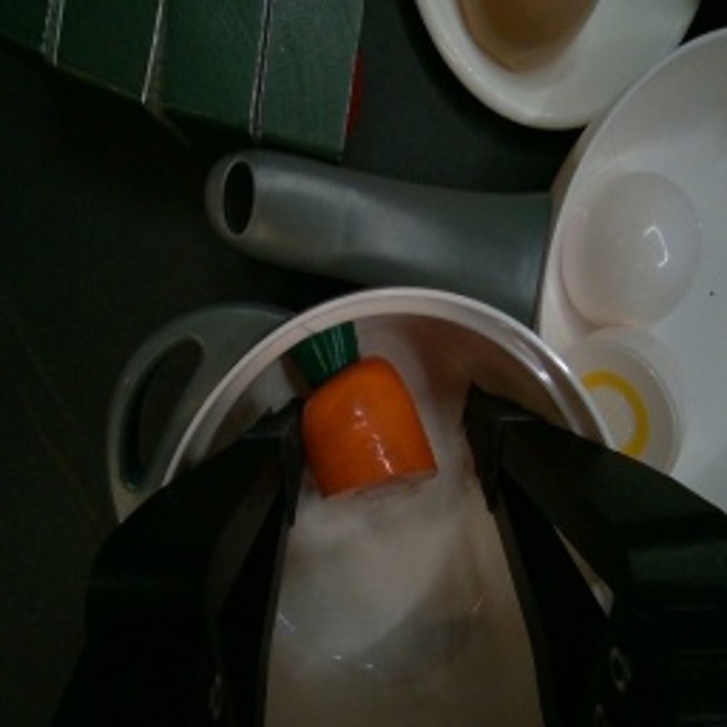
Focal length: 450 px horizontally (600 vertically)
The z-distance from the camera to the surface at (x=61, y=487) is 17 centimetres.
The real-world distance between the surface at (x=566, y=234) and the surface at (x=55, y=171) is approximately 19 centimetres.
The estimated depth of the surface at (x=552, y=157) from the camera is 17 centimetres.
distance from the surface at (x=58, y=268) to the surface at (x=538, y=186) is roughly 18 centimetres
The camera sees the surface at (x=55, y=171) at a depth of 16 centimetres.
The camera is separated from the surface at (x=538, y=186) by 17 centimetres.
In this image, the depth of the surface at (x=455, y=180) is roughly 17 centimetres.
